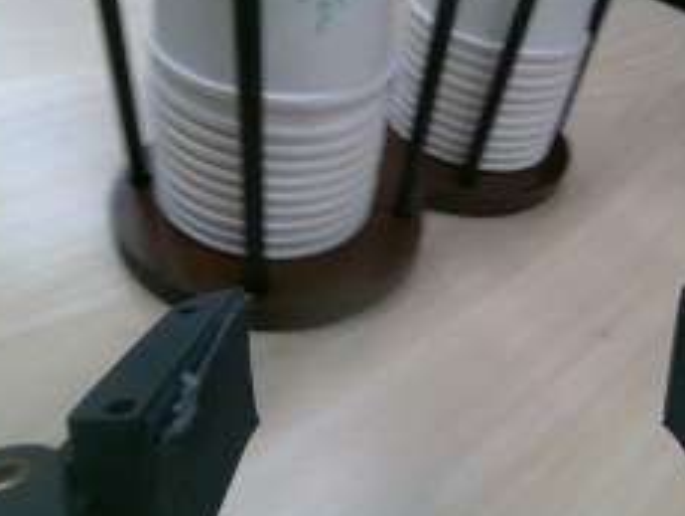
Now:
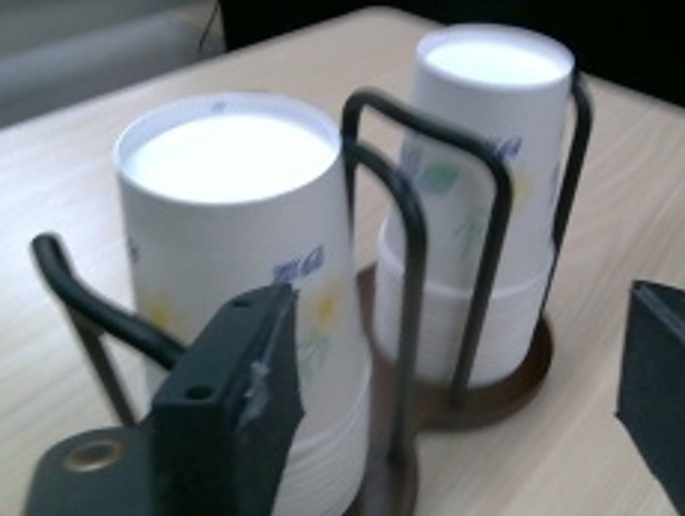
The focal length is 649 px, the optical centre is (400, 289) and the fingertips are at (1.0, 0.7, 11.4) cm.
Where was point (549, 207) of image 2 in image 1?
out of view
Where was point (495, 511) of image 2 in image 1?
[498, 281]
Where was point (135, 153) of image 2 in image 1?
out of view
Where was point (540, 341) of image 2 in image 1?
[557, 153]
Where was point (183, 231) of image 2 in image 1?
out of view
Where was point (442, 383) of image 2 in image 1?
[454, 159]
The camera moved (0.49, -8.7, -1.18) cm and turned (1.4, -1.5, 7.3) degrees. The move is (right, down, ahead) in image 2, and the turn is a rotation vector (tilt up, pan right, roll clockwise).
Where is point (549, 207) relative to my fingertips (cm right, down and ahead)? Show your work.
Match in image 1: out of view, so can't triangulate
Depth by eye ≈ 23.9 cm
Right of the camera = (x − centre x) × depth / focal length = (549 − 400) × 23.9 / 649 = 5.5 cm
Down from the camera = (y − centre y) × depth / focal length = (207 − 289) × 23.9 / 649 = -3.0 cm
Offset = (right, down, depth) − fingertips = (5.5, -3.0, 23.9) − (1.0, 0.7, 11.4) = (4.5, -3.7, 12.5) cm
Between the fingers? no
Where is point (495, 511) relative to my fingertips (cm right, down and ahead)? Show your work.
Match in image 1: (498, 281)
Lens distortion: small
Without the rotation = (498, 281) rotated by (-1.4, 1.5, -7.3) degrees = (515, 283)
Disparity in y = 283 − 511 = -228 px
Pixels from centre = 283 − 289 = -6 px
Depth = (focal length × move down − pixels from centre × move ahead) / disparity = (649 × (-8.7) − (-6) × (-1.18)) / (-228) = (-5646.3 − 7.08) / (-228) = -5653.38 / (-228) = 24.8 cm
Right of the camera = (x − centre x) × depth / focal length = (495 − 400) × 24.8 / 649 = 3.6 cm
Down from the camera = (y − centre y) × depth / focal length = (511 − 289) × 24.8 / 649 = 8.5 cm
Offset = (right, down, depth) − fingertips = (3.6, 8.5, 24.8) − (1.0, 0.7, 11.4) = (2.6, 7.8, 13.4) cm
Between the fingers? no
